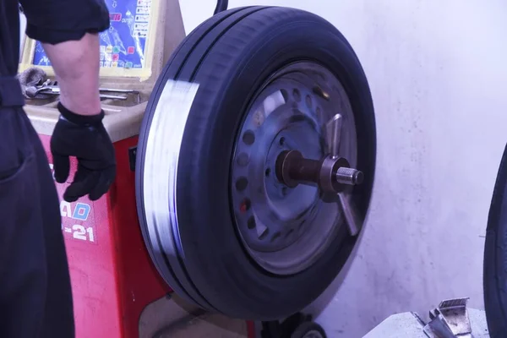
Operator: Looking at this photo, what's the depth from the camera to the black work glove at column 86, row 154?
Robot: Approximately 159 centimeters.
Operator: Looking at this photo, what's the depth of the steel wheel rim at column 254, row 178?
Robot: Approximately 173 centimeters.
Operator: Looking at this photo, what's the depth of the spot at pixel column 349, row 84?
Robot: Approximately 186 centimeters.
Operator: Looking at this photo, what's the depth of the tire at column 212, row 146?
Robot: Approximately 156 centimeters.
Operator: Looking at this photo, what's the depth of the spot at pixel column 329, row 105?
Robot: Approximately 188 centimeters.
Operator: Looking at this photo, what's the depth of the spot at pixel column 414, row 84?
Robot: Approximately 198 centimeters.
